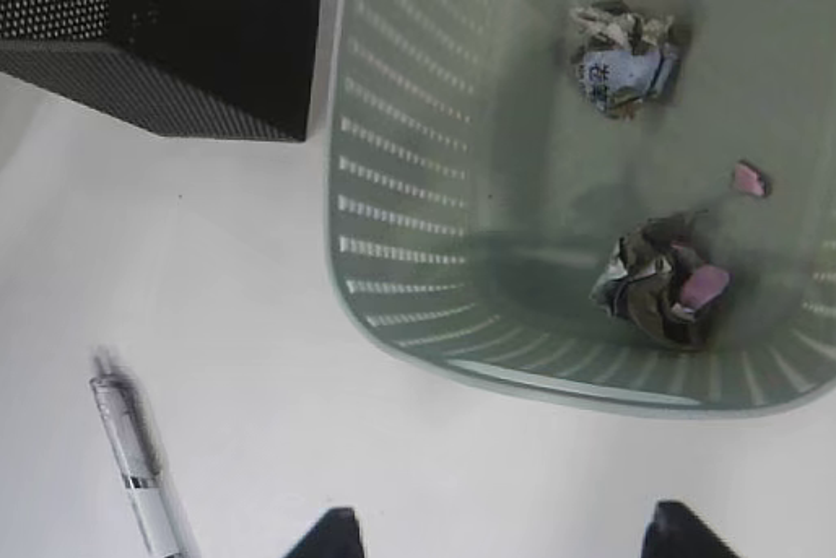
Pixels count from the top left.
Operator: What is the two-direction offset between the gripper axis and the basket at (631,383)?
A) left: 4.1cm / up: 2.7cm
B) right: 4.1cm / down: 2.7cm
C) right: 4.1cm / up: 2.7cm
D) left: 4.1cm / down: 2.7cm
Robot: B) right: 4.1cm / down: 2.7cm
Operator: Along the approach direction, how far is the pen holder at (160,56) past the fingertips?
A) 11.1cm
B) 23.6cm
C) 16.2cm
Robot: C) 16.2cm
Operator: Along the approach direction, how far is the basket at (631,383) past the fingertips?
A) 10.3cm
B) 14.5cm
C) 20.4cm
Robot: A) 10.3cm
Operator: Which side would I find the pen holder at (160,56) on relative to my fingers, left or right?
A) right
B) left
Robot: B) left
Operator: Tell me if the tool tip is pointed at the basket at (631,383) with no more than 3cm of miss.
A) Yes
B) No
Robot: B) No
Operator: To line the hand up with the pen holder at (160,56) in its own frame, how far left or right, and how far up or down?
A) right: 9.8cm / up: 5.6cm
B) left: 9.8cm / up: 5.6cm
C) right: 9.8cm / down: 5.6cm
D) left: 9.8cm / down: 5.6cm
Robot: B) left: 9.8cm / up: 5.6cm
